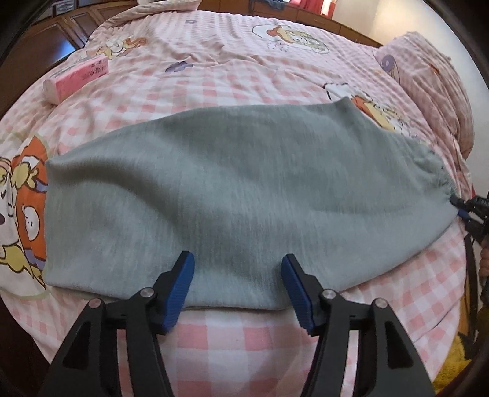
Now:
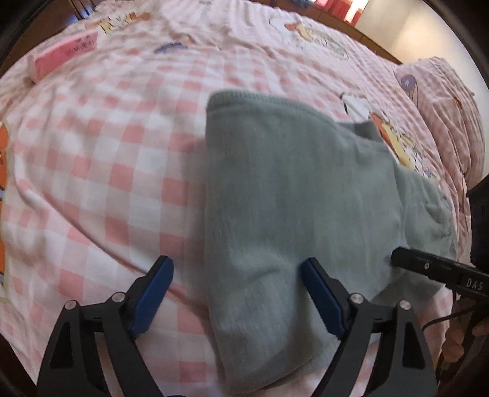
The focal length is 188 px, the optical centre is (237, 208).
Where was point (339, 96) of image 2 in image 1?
[322, 86]
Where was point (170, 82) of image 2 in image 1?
[192, 91]
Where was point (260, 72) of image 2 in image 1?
[256, 78]
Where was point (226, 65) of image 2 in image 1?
[228, 75]
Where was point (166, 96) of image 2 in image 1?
[193, 101]
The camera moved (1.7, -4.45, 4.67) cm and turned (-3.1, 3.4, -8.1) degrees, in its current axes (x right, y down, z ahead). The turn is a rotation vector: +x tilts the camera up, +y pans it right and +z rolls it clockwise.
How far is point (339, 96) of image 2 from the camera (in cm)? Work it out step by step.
Match in image 1: (322, 86)
Lens distortion: too large to triangulate
Depth by eye ≈ 22.3 cm
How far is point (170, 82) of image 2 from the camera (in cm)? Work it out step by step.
Match in image 1: (192, 91)
Lens distortion: too large to triangulate
Depth by eye ≈ 13.7 cm
